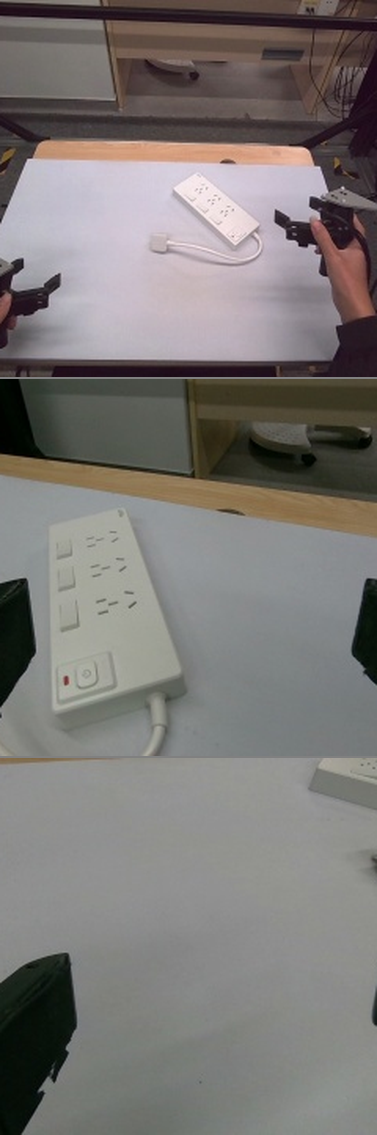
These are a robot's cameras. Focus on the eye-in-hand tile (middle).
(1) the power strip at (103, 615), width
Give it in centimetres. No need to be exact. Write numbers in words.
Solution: eight centimetres
